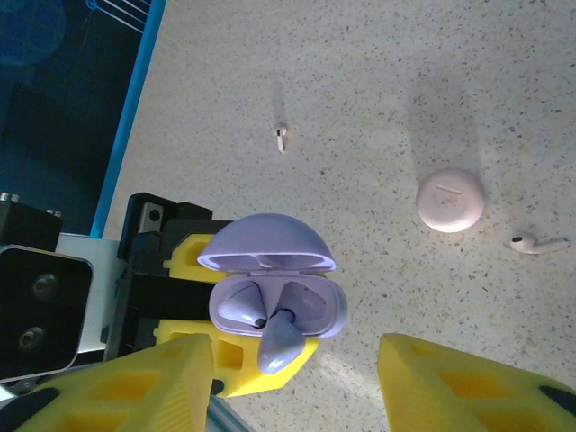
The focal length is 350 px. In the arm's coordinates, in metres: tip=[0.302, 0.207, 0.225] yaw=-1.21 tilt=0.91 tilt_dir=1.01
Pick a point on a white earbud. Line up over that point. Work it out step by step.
White earbud: at (536, 247)
Where the gripper would land: (347, 340)
Gap right in the picture ≈ 0.045 m
Gap up in the picture ≈ 0.046 m
Picture right, in the arm's axes = (cos(yaw), sin(yaw)) = (cos(-1.21), sin(-1.21)) = (0.353, -0.936)
Picture up, in the arm's axes = (-sin(yaw), cos(yaw)) = (0.936, 0.353)
Move = gap right · picture right + gap up · picture up = 0.045 · (0.353, -0.936) + 0.046 · (0.936, 0.353) = (0.059, -0.026) m
New position = tip + move = (0.302, 0.207) + (0.059, -0.026) = (0.361, 0.181) m
Distance to move = √(0.059² + (-0.026)²) = 0.064 m
Lined up before the move (within 0.02 m)? 0.064 ≥ 0.02, so no
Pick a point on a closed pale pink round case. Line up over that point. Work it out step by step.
Closed pale pink round case: at (450, 200)
Where the gripper would land: (347, 340)
Gap right in the picture ≈ -0.002 m
Gap up in the picture ≈ 0.084 m
Picture right, in the arm's axes = (cos(yaw), sin(yaw)) = (cos(-1.21), sin(-1.21)) = (0.353, -0.936)
Picture up, in the arm's axes = (-sin(yaw), cos(yaw)) = (0.936, 0.353)
Move = gap right · picture right + gap up · picture up = -0.002 · (0.353, -0.936) + 0.084 · (0.936, 0.353) = (0.078, 0.032) m
New position = tip + move = (0.302, 0.207) + (0.078, 0.032) = (0.380, 0.239) m
Distance to move = √(0.078² + 0.032²) = 0.084 m
Lined up before the move (within 0.02 m)? 0.084 ≥ 0.02, so no
